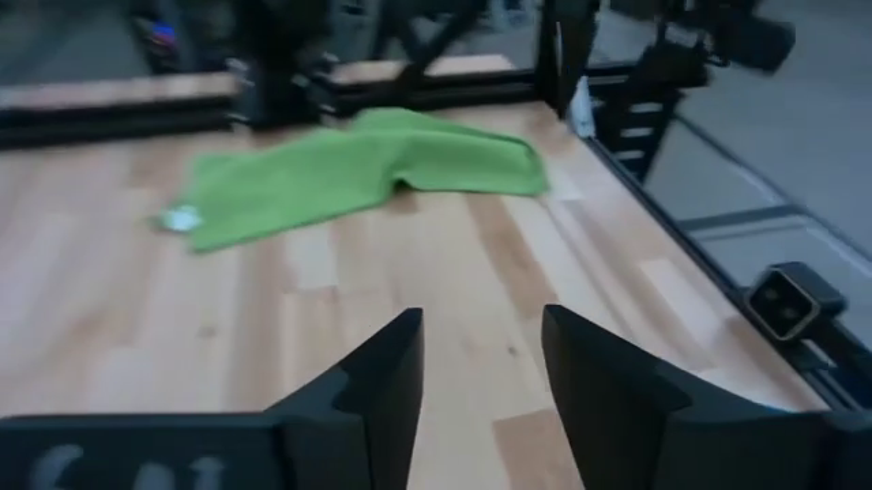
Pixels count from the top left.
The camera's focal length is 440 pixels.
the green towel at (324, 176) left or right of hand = left
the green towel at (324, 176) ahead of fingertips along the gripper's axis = 362 mm
